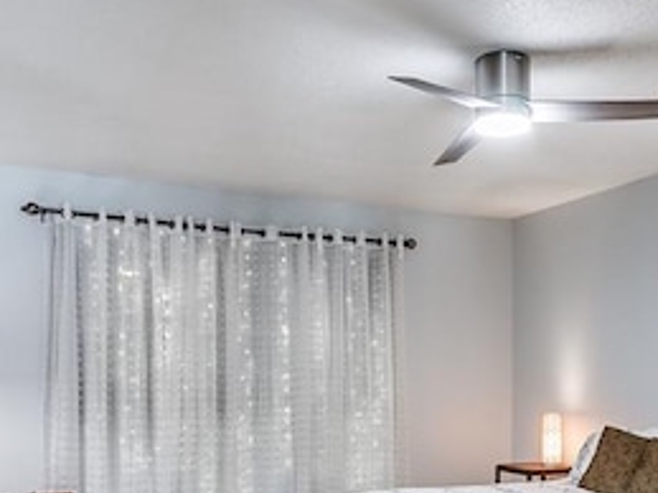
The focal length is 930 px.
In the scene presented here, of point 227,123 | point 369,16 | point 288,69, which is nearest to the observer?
point 369,16

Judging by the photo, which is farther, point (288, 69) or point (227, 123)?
point (227, 123)

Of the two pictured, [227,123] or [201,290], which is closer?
[227,123]

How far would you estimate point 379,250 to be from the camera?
671cm

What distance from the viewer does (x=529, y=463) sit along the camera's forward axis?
662cm

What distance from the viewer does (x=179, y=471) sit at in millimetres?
6024

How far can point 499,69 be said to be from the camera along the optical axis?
3.56 metres

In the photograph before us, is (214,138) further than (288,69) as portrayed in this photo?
Yes

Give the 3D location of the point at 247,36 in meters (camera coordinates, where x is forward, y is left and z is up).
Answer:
(3.65, 0.27, 0.75)

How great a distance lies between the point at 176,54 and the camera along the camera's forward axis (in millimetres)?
3898

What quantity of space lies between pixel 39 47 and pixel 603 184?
3.43 meters

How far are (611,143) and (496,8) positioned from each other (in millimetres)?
1876

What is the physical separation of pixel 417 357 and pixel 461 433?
0.69 m

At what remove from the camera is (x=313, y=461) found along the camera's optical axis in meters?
6.31

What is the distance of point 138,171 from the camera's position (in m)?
6.08

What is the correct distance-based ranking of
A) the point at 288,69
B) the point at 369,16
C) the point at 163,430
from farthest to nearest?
the point at 163,430, the point at 288,69, the point at 369,16

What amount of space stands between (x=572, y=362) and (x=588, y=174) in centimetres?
144

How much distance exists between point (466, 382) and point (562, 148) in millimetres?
2534

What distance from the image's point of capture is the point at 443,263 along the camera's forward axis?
6998 millimetres

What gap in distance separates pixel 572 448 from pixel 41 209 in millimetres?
3694

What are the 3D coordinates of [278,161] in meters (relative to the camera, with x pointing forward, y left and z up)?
(5.64, 0.27, 0.48)

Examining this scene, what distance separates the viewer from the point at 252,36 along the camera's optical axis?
3.64 m

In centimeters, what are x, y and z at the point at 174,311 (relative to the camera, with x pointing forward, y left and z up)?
(615, 95, -43)
